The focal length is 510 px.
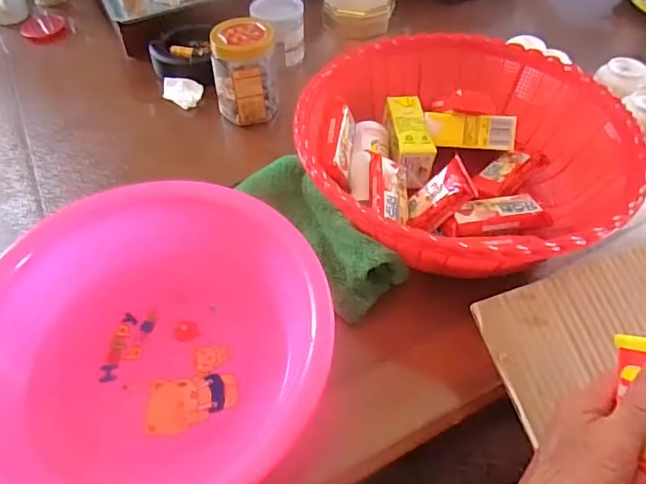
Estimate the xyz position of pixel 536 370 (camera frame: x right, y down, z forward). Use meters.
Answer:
(0.175, 0.105, 0.449)

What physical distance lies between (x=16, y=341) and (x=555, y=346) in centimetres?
46.6

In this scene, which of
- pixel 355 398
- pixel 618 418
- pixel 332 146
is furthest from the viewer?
pixel 332 146

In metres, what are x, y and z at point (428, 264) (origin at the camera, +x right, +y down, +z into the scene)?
(0.101, 0.021, 0.510)

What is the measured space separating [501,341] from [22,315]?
0.424 metres

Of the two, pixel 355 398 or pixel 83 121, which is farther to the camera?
pixel 83 121

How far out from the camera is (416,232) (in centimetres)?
46.1

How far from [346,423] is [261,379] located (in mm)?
92

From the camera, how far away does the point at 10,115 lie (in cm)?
76.0

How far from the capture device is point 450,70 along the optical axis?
0.683 metres

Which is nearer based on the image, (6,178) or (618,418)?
(618,418)

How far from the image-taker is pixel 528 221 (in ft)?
1.799

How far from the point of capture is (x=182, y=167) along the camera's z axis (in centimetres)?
70.0

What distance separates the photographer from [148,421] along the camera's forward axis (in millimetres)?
450

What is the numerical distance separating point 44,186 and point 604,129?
2.276 ft

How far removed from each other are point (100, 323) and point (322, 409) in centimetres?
23.3

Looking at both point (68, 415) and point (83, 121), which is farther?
point (83, 121)

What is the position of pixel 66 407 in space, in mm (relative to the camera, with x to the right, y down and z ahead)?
(-224, 144, 440)

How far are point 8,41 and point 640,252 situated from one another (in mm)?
1099

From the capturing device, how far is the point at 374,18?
0.845m

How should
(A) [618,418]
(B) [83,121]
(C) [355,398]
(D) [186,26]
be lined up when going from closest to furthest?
(A) [618,418]
(C) [355,398]
(B) [83,121]
(D) [186,26]

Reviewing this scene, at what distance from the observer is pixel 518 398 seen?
0.443 meters

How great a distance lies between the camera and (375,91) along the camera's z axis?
0.683 meters
